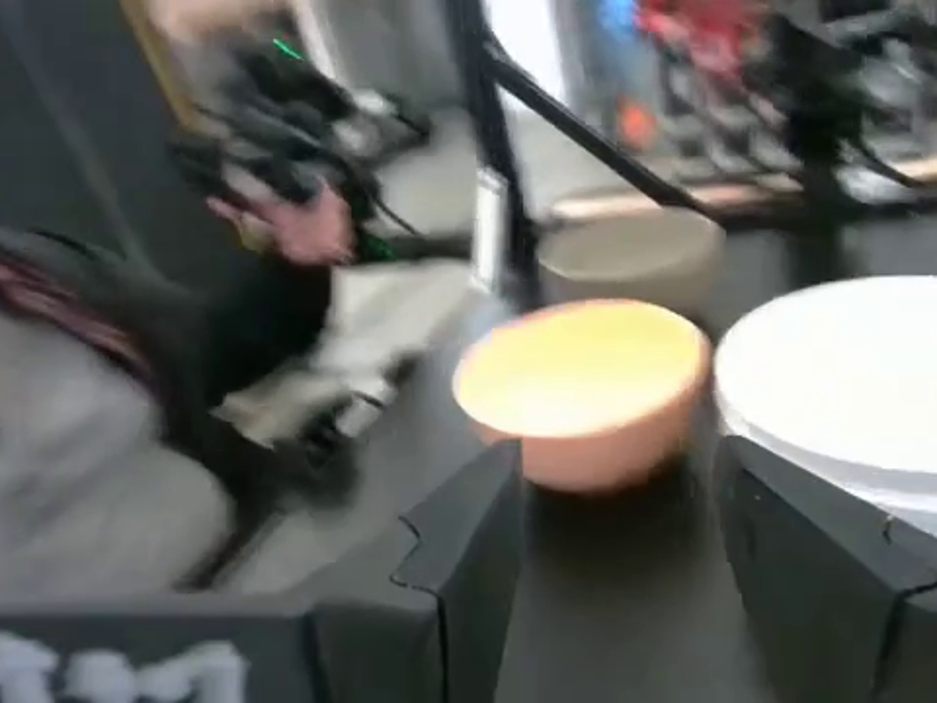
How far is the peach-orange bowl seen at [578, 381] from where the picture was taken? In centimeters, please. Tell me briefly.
It's roughly 43.9 cm from the lens.
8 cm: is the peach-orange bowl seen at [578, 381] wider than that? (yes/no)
Yes.
